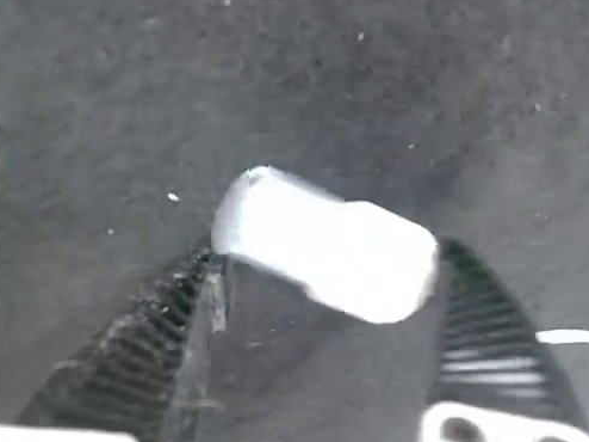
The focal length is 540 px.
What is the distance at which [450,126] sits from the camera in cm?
11.9

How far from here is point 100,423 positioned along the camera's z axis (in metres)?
0.082

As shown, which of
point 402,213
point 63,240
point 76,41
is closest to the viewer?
point 76,41

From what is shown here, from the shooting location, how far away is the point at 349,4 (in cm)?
9.7

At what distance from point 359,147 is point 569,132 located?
0.175ft

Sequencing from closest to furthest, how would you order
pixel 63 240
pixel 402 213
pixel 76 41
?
1. pixel 76 41
2. pixel 63 240
3. pixel 402 213

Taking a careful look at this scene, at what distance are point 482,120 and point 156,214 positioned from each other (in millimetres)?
74

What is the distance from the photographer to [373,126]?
11.3 centimetres

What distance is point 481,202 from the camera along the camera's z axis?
0.135 meters

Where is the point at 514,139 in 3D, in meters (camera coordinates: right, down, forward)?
(0.051, -0.019, 0.126)

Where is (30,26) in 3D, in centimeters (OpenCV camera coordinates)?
(-4.2, -3.1, 8.4)

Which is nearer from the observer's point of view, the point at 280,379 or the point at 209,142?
the point at 209,142

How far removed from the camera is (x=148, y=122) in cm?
9.9

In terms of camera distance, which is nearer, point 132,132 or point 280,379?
point 132,132

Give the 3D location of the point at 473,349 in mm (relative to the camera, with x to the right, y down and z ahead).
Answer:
(31, 22, 96)

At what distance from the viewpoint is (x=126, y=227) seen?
0.361 ft

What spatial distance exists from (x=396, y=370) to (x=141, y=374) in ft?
0.318

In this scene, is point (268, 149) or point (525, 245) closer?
point (268, 149)

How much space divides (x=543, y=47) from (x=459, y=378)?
71mm

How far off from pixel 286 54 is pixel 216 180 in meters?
0.029

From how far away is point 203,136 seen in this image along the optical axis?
0.339 feet

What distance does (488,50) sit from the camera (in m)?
0.111

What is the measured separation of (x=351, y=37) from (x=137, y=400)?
0.073 meters
